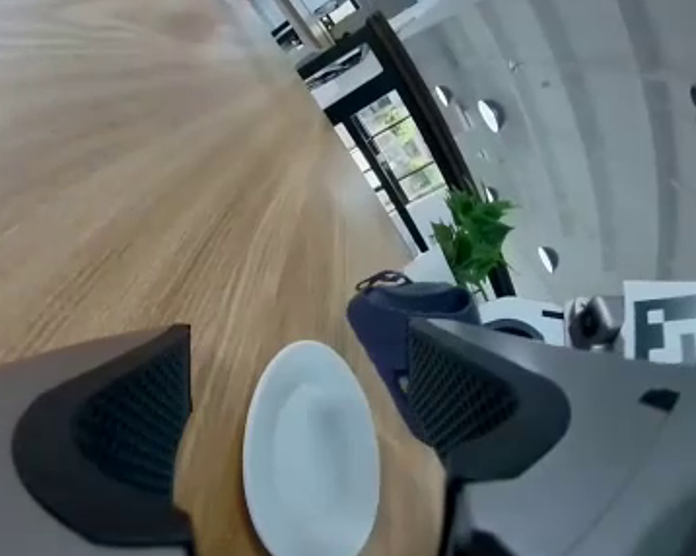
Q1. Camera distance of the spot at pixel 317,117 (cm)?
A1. 54.5 centimetres

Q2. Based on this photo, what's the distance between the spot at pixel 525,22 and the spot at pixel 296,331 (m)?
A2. 5.474 metres

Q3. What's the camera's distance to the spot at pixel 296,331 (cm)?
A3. 22.7 centimetres

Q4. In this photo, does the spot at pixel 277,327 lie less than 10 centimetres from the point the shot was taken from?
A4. no

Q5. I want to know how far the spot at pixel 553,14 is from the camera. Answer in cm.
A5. 254.2 centimetres

